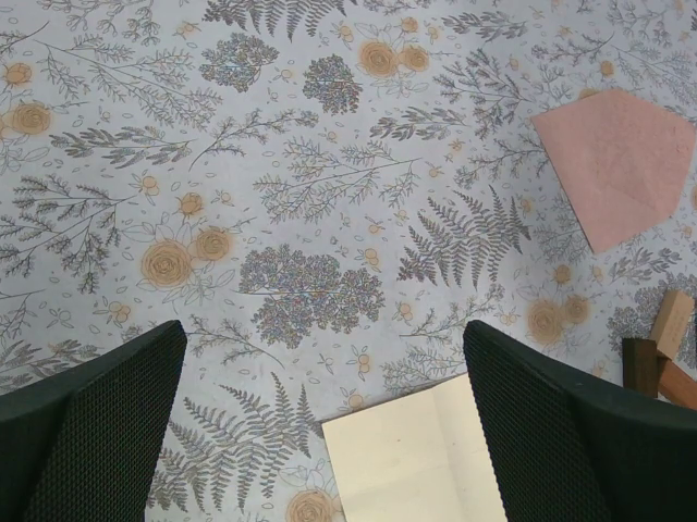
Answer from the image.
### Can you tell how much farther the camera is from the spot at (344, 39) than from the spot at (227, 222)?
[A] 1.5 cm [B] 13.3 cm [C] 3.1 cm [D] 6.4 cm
D

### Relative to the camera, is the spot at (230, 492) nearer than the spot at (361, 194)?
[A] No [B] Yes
B

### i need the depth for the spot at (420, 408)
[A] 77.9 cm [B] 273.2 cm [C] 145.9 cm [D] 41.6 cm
D

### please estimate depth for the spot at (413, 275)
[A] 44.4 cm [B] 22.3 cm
A

